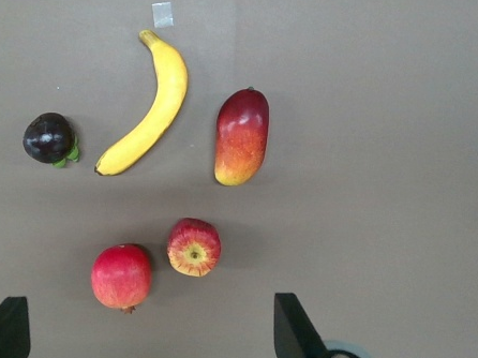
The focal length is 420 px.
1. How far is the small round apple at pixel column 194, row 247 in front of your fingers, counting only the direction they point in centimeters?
About 33.0 cm
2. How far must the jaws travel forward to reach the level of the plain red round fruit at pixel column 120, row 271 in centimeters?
About 32.6 cm
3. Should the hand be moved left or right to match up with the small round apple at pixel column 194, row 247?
Right
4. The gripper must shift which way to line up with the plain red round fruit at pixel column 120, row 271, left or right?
Left
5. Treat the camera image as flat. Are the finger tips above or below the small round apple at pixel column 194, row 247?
Below
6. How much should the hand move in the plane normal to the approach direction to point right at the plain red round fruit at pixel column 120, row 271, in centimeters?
Left by 6.2 cm, then down by 11.7 cm
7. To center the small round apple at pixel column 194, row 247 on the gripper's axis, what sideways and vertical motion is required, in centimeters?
Right by 2.7 cm, then down by 8.7 cm
